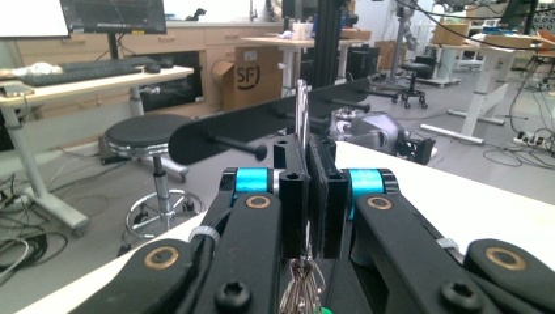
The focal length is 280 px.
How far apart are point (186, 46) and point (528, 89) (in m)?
3.934

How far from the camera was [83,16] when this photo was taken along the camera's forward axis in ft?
4.410

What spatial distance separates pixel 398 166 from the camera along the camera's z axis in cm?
56.5

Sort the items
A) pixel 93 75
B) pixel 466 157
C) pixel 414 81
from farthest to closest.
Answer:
pixel 414 81 > pixel 466 157 > pixel 93 75

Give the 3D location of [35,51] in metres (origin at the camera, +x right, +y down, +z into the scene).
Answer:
(-1.476, -0.640, 1.727)

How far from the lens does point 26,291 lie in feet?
3.278

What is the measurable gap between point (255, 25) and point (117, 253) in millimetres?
2460

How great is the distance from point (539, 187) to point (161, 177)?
2.144 metres

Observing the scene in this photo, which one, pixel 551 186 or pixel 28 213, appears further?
pixel 551 186

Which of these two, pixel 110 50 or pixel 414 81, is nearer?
pixel 110 50

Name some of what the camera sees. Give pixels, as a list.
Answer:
- metal whisk [301,107]

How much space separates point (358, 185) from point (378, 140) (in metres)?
1.851

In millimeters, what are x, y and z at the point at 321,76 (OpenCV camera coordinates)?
(204, -359, 1283)

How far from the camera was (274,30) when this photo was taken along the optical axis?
3.064m

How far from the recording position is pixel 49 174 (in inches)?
67.07

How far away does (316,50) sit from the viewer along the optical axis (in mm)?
1252

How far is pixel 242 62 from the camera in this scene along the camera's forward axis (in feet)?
7.672

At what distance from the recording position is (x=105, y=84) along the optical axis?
1.122 m
